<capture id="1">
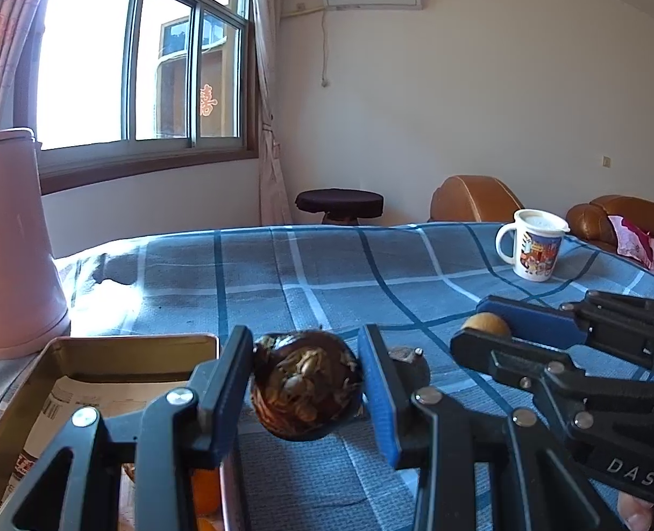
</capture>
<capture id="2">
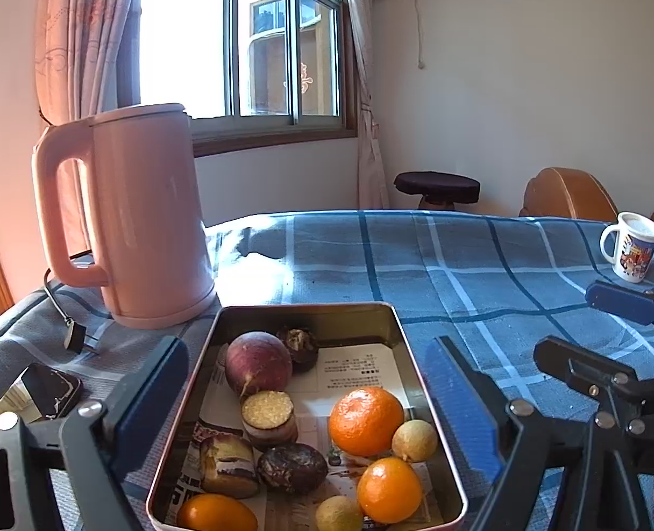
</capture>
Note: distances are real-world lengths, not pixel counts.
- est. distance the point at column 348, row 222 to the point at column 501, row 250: 9.4 inches
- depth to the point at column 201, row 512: 4.5 inches
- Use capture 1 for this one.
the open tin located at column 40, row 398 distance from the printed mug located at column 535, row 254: 24.3 inches
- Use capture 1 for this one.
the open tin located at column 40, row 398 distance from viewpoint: 6.2 inches
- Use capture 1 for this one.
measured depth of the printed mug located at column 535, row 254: 17.4 inches
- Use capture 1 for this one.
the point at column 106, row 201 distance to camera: 41.7 inches
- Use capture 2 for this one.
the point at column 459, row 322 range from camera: 12.9 inches
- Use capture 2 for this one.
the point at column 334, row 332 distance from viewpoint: 11.2 inches
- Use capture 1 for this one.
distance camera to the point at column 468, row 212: 54.7 inches
